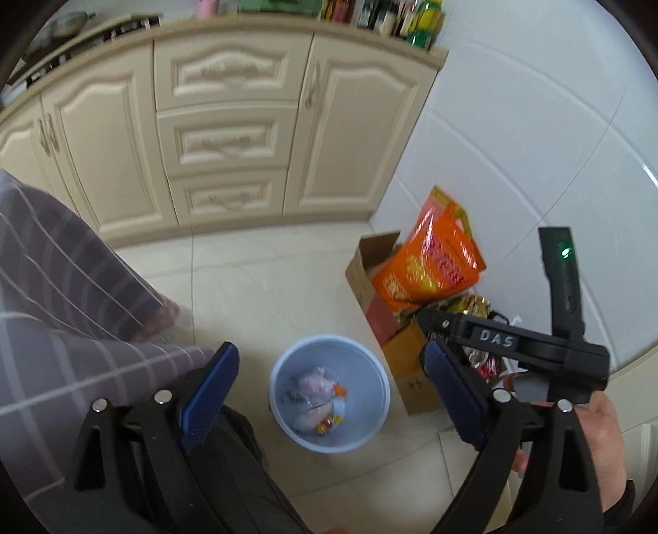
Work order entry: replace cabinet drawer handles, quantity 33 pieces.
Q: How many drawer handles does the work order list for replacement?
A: The work order lists 33 pieces.
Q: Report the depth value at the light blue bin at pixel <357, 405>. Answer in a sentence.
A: The camera is 594 millimetres from the light blue bin at pixel <357, 405>.
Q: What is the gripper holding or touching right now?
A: The gripper isn't holding anything; its jaws are open with nothing between them.
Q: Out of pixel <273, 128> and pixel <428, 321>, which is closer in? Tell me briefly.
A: Pixel <428, 321> is closest.
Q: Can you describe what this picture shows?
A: A wide-angle view looks down at a kitchen floor with cream cabinets, a round bin with some wrappers in it, a cardboard box of packets by a white tiled wall, a black gripper with blue pads, and parts of people at the edges.
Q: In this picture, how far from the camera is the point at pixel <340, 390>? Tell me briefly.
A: It's about 646 millimetres away.
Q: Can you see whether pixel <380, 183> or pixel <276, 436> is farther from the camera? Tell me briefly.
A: Pixel <380, 183> is deeper.
